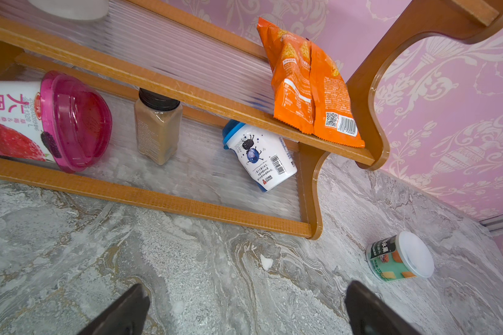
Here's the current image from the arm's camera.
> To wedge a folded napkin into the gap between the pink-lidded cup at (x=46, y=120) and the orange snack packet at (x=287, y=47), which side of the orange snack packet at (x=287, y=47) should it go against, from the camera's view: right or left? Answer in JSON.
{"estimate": "left"}
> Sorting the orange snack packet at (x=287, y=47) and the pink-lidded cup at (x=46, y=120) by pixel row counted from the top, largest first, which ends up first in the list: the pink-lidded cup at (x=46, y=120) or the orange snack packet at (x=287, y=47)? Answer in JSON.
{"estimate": "the pink-lidded cup"}
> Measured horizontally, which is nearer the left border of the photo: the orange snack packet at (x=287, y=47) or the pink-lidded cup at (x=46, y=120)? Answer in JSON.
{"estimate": "the pink-lidded cup"}
